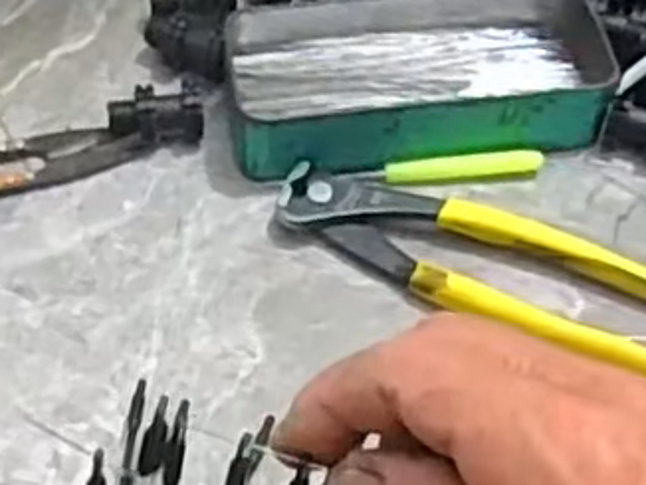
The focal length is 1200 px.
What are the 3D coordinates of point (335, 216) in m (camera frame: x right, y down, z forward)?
(0.005, -0.010, 0.453)

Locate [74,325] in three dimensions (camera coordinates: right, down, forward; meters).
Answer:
(-0.090, 0.030, 0.436)

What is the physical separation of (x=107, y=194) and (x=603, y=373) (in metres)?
0.276

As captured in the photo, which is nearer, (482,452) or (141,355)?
(482,452)

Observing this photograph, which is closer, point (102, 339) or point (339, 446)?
point (339, 446)

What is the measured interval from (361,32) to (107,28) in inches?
4.55

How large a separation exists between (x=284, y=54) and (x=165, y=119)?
0.060 meters

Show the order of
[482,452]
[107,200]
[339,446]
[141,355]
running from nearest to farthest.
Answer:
[482,452] < [339,446] < [141,355] < [107,200]

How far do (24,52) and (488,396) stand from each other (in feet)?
1.167

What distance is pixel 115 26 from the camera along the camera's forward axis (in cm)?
53.3

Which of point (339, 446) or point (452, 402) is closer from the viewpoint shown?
point (452, 402)

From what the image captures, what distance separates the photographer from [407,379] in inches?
9.29

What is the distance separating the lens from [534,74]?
1.669ft

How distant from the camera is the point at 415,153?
47.1 cm

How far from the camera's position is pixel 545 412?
221mm

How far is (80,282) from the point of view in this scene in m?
0.446

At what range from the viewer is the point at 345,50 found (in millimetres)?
512

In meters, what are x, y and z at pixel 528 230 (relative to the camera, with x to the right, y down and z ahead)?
(0.078, -0.004, 0.450)

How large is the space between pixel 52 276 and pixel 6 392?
0.165 ft

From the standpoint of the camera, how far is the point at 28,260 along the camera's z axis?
17.79 inches

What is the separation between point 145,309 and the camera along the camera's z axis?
0.439 m

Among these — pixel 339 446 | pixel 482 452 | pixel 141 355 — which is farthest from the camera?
pixel 141 355
